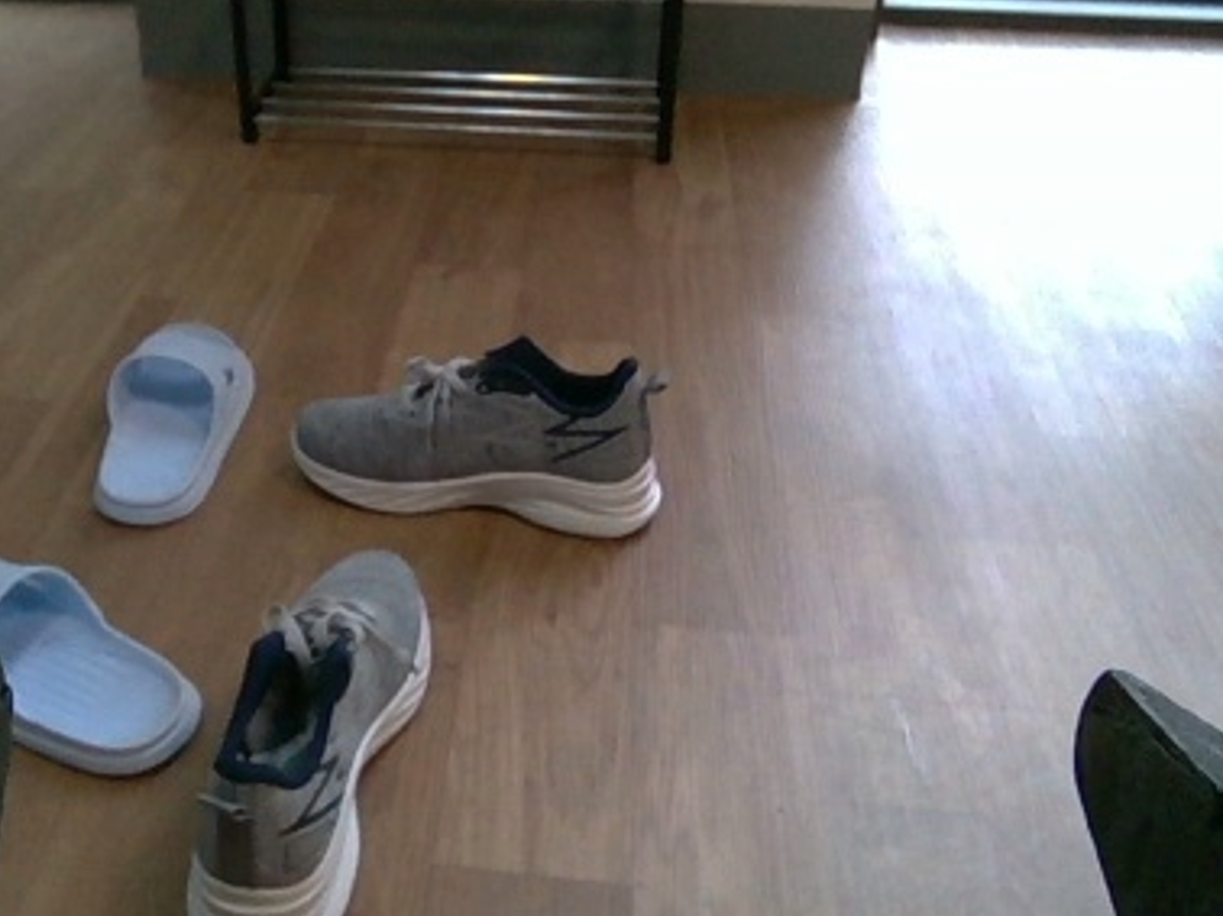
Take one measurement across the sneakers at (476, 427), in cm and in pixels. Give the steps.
True size: about 24.8 cm
Endpoints: (308, 407), (652, 449)
Size in pixels = sqrt((652 - 308)^2 + (449 - 407)^2) = 347 px
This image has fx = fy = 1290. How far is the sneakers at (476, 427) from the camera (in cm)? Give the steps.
Distance from the camera = focal length * true size / size in pixels = 1290 * 24.8 / 347 = 92.2 cm
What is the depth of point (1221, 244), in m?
1.309
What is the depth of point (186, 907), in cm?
65.6
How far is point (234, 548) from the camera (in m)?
0.888
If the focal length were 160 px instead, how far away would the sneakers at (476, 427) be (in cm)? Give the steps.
Distance from the camera = focal length * true size / size in pixels = 160 * 24.8 / 347 = 11.4 cm
